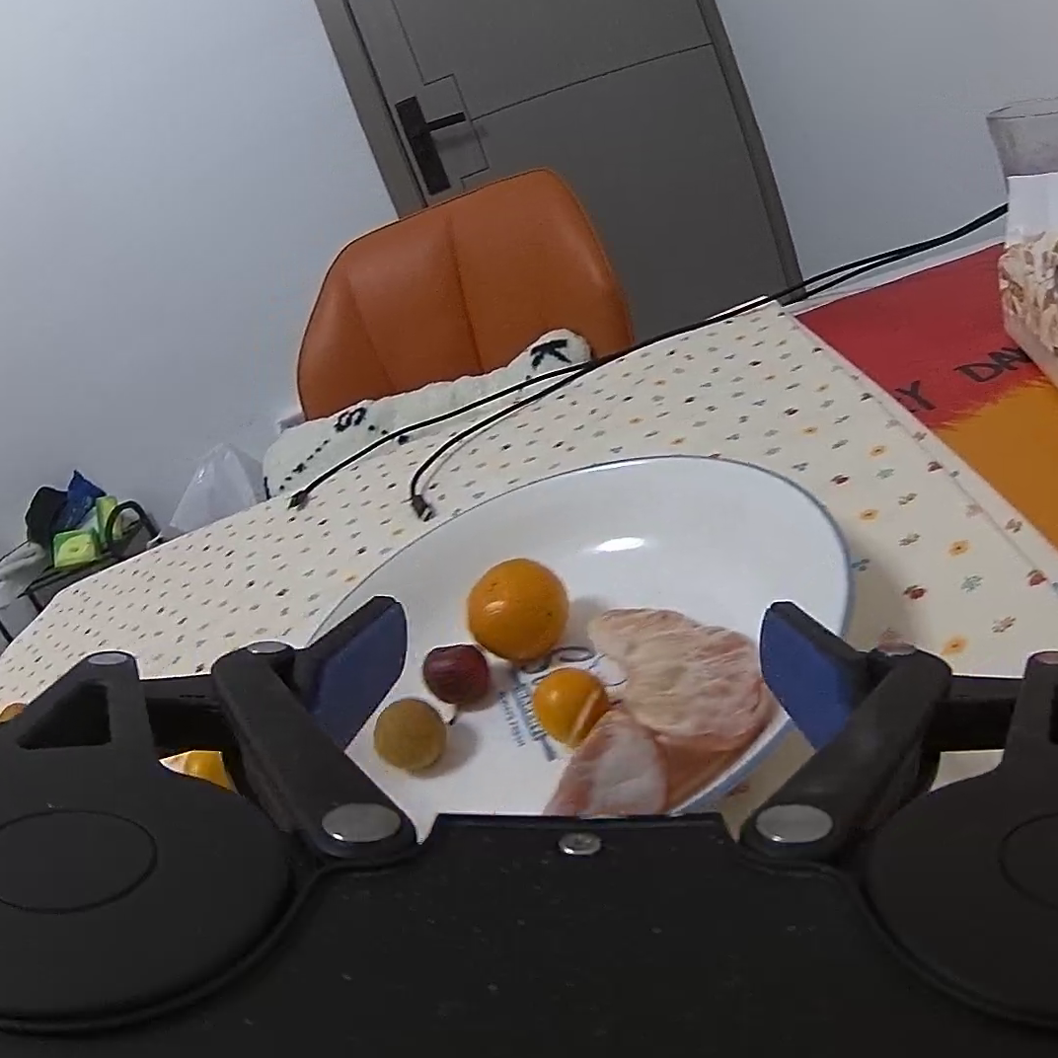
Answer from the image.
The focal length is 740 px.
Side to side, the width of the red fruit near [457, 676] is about 2.5 cm.
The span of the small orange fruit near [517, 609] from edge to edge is 3.7 cm.
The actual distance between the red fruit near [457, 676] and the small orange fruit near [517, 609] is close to 3.3 cm.
